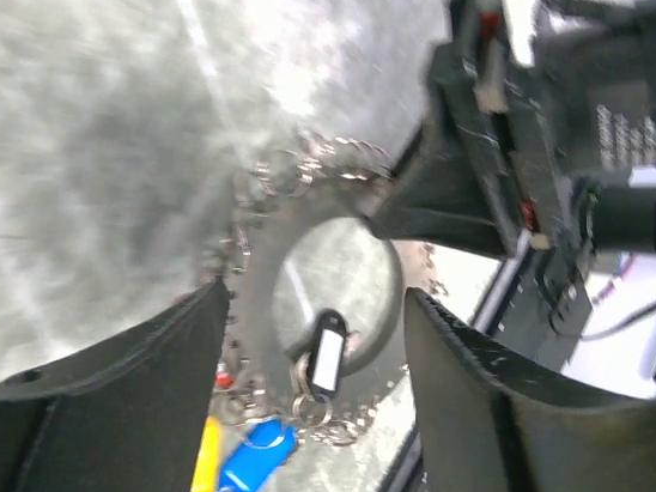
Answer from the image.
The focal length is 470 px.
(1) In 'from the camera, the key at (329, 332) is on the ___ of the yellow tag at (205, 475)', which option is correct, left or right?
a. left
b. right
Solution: b
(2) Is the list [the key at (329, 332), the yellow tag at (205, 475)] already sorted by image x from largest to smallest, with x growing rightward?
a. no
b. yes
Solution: b
